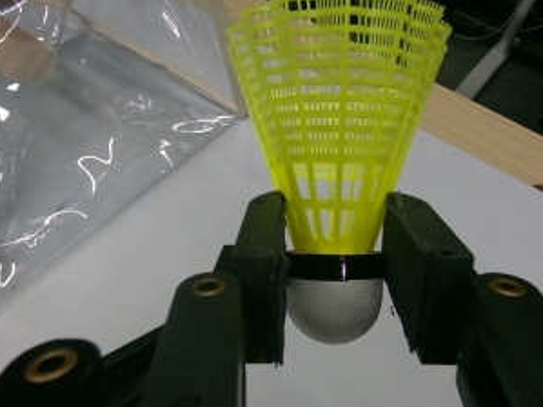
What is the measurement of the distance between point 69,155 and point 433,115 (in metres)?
0.33

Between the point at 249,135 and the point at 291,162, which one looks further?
the point at 249,135

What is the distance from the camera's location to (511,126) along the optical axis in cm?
37.9

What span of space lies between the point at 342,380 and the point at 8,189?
0.883ft

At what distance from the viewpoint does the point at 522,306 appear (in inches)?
2.41

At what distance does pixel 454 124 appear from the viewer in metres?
0.38

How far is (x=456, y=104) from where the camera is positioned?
0.40m

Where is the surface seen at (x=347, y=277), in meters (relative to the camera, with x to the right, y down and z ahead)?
(0.017, 0.016, 0.086)

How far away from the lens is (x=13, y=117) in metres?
0.34

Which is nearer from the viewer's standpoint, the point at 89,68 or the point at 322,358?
the point at 322,358

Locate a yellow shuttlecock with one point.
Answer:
[336,138]

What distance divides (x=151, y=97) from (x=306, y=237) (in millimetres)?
309

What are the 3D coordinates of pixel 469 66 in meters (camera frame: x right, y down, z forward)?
(0.739, -0.512, 1.410)

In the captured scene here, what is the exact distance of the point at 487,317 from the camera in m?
0.06

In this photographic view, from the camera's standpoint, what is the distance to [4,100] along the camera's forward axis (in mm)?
341

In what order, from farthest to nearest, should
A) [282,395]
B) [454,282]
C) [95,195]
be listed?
[95,195] > [282,395] > [454,282]

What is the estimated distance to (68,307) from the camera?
0.835ft

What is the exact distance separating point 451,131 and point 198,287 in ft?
1.20
